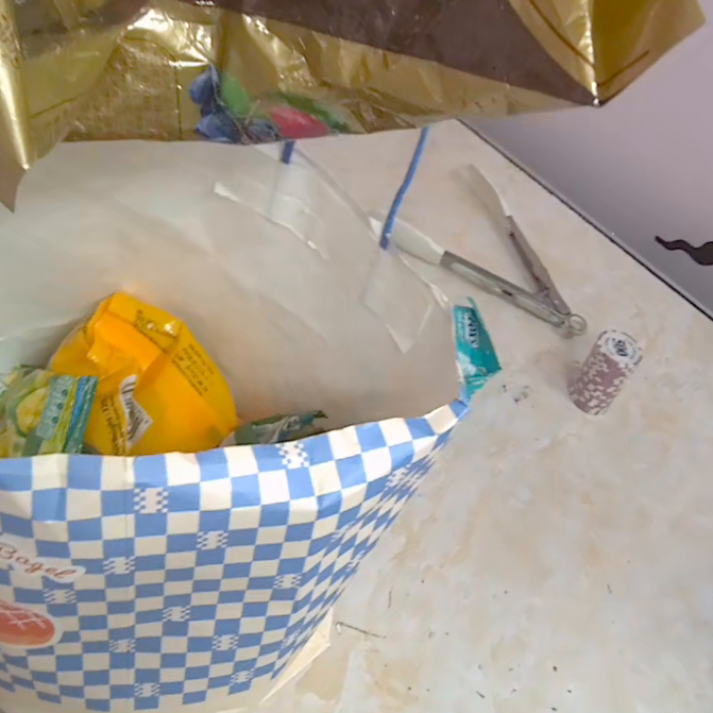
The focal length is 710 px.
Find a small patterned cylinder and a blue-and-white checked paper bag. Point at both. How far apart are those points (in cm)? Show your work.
Small patterned cylinder: at (601, 369), depth ≈ 63.2 cm
Blue-and-white checked paper bag: at (172, 572), depth ≈ 26.9 cm
Offset across the image ≈ 29.4 cm
Depth offset = 63.2 - 26.9 = 36.3 cm
Distance = √(offset across the image² + depth offset²) = √(29.4² + 36.3²) = 46.7 cm
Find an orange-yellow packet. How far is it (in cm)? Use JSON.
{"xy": [148, 389], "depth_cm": 46.5}
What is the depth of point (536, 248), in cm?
80.3
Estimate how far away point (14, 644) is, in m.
0.29
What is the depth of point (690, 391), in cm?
70.5
